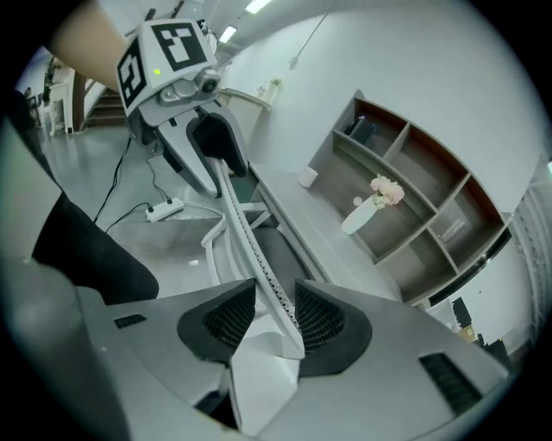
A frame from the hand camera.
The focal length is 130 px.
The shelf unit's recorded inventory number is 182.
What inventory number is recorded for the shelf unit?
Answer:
The shelf unit's recorded inventory number is 182.
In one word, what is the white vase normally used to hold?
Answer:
Flowers
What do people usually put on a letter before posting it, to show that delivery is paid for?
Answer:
A postage stamp
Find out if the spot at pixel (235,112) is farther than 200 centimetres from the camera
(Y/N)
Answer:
N
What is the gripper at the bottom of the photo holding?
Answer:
It is holding one end of a long, pale strip with a dark line of small marks along it.
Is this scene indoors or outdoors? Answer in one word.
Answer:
Indoors
